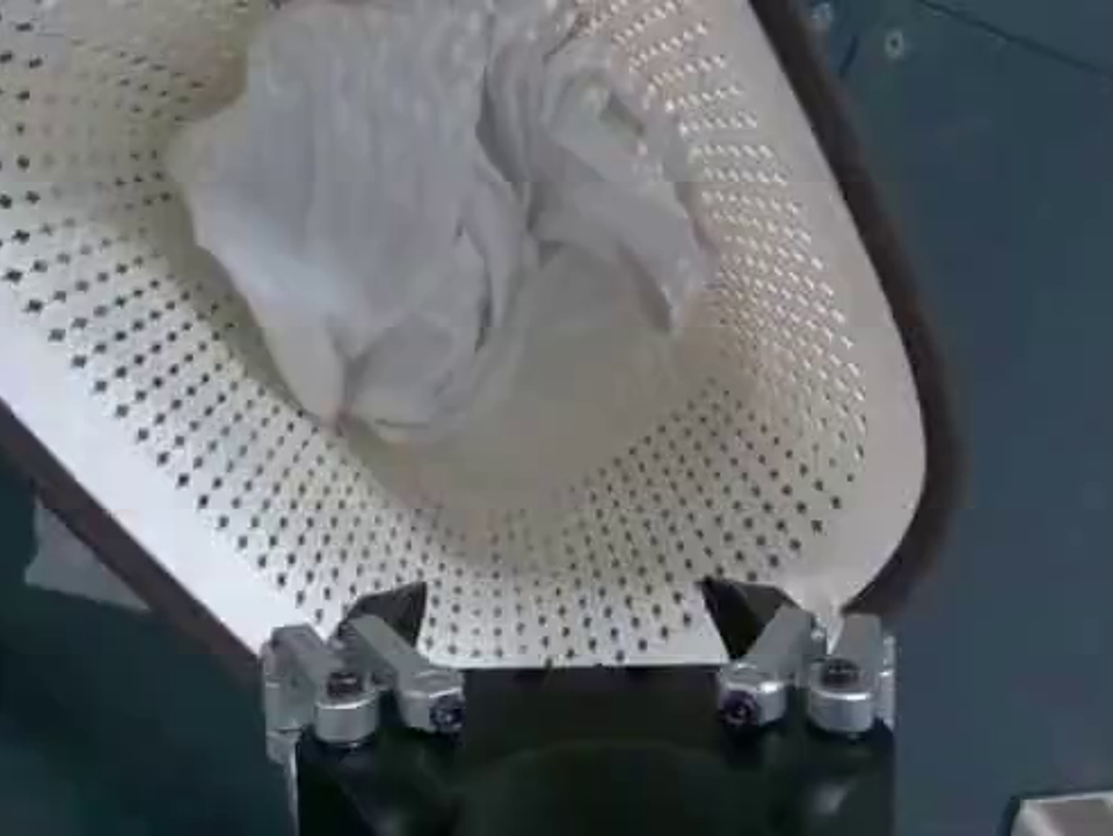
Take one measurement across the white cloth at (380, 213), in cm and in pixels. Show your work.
Real span ≈ 18.6 cm
Edge pixels: (238, 283), (629, 92)
Span in pixels = sqrt((629 - 238)^2 + (283 - 92)^2) = 435 px
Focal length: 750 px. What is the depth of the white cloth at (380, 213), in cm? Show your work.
Depth = focal length * real span / span in pixels = 750 * 18.6 / 435 = 32.1 cm
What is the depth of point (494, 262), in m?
0.358
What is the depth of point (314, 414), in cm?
37.3
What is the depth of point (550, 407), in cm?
40.7
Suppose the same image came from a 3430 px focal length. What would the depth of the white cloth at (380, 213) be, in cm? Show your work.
Depth = focal length * real span / span in pixels = 3430 * 18.6 / 435 = 146.7 cm
